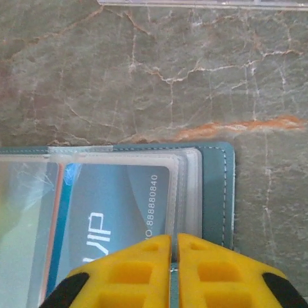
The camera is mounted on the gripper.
1. Say whether the blue card near (111,215) is left of the gripper. (Y/N)
Y
2. i need the depth for the blue card near (111,215)
Tell me briefly.
Somewhere near 4.3 inches.
